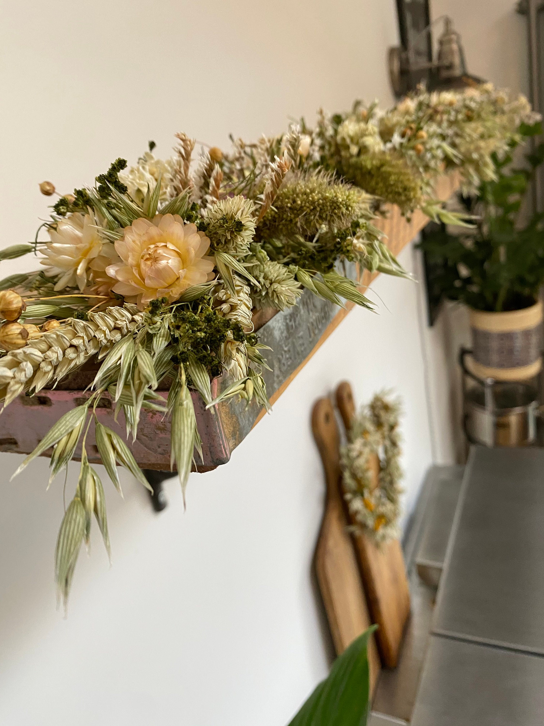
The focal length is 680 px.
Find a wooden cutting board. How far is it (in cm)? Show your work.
Location: (338, 549)
Edges: (318, 401), (371, 692)
Size in pixels = √((371 - 318)² + (692 - 401)²) = 296 px
True size ≈ 33.5 cm
Distance from the camera = focal length × true size / size in pixels = 680 × 33.5 / 296 = 77.0 cm
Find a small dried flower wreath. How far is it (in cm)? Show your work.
Location: (360, 468)
Edges: (373, 538), (374, 396)
Size in pixels = √((374 - 373)² + (538 - 396)²) = 142 px
True size ≈ 17.0 cm
Distance from the camera = focal length × true size / size in pixels = 680 × 17.0 / 142 = 81.4 cm
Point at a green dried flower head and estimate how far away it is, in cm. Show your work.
Location: (311, 207)
Edges: (259, 224), (363, 195)
Size in pixels = √((363 - 259)² + (224 - 195)²) = 108 px
True size ≈ 5.8 cm
Distance from the camera = focal length × true size / size in pixels = 680 × 5.8 / 108 = 36.5 cm
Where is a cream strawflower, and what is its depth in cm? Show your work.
Location: (159, 259)
Edges: (111, 276), (208, 239)
Size in pixels = √((208 - 111)² + (276 - 239)²) = 104 px
True size ≈ 4.7 cm
Distance from the camera = focal length × true size / size in pixels = 680 × 4.7 / 104 = 30.7 cm
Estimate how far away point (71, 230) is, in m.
0.321
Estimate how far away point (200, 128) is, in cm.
56.3
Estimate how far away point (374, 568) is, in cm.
80.2
